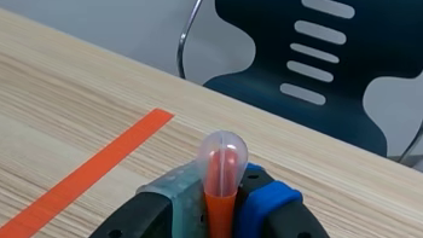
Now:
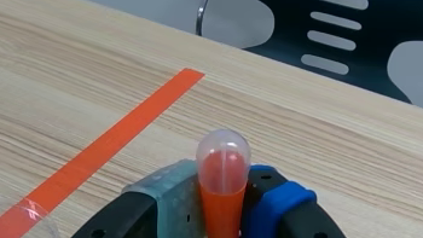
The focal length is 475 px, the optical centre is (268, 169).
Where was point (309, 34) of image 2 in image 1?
[289, 64]
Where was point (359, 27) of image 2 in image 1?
[337, 60]
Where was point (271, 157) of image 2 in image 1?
hidden
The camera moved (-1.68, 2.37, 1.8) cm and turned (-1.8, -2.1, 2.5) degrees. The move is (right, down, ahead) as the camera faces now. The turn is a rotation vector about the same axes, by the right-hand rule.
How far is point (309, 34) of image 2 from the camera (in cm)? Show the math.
In image 1: (289, 64)
Lens distortion: small
Corrected for the turn = (289, 64) rotated by (1.8, 2.1, -2.5) degrees = (302, 47)
Disparity in y = 47 − 34 = 13 px
Pixels from centre = 47 − 169 = -122 px
Depth = (focal length × move down − pixels from centre × move ahead) ÷ disparity = (475 × 2.37 − (-122) × 1.8) ÷ 13 = (1125.75 − (-219.6)) ÷ 13 = 1345.35 ÷ 13 = 103.5 cm
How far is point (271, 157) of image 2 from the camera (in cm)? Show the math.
In image 1: hidden, so can't triangulate
Depth by eye ≈ 33.6 cm
